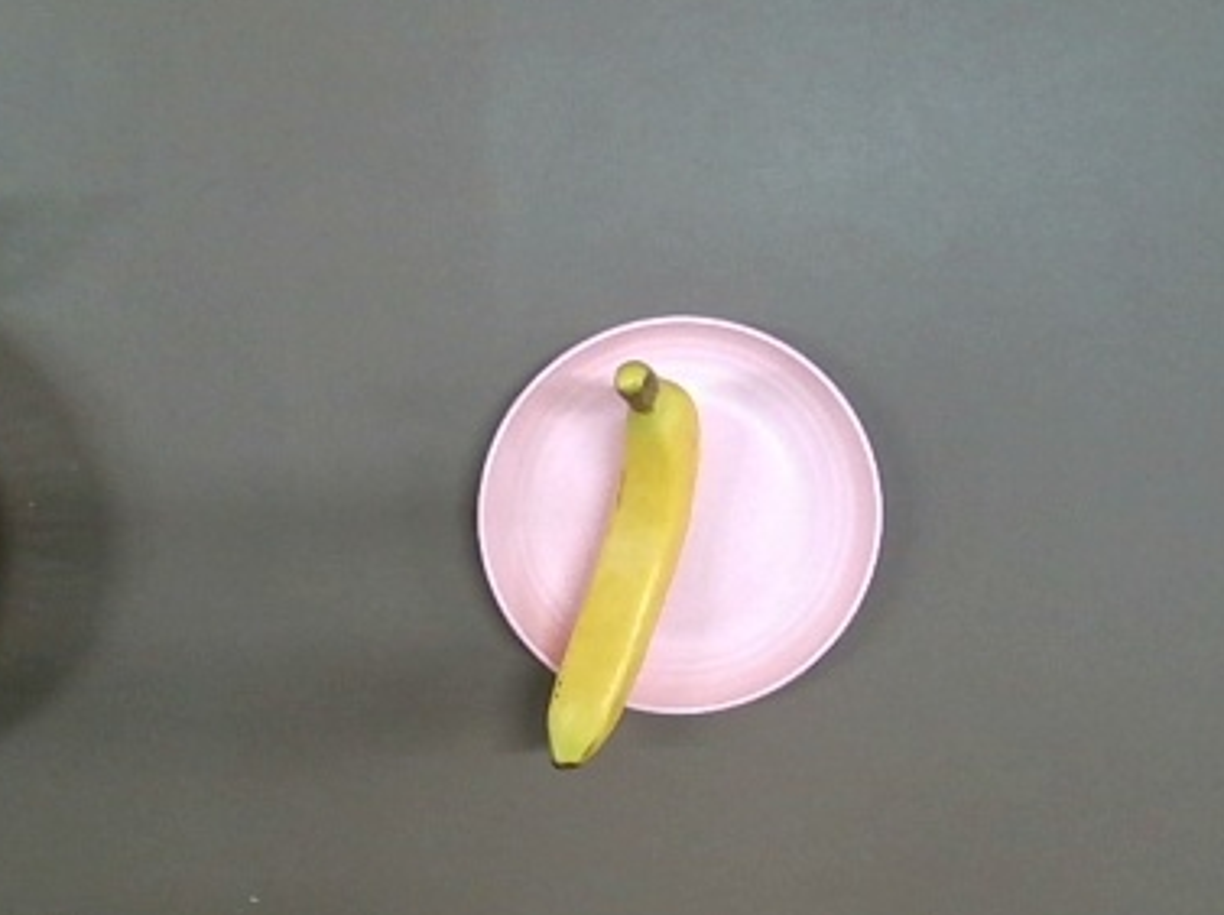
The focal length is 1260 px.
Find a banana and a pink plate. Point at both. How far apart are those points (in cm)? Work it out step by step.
Banana: pixel (650, 514), depth ≈ 59.0 cm
Pink plate: pixel (780, 546), depth ≈ 63.2 cm
Offset in the image plane ≈ 6.8 cm
Depth offset = 63.2 - 59.0 = 4.2 cm
Total distance = √(offset in the image plane² + depth offset²) = √(6.8² + 4.2²) = 8.0 cm
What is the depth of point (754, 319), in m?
0.622
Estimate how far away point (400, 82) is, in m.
0.601
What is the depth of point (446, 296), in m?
0.617
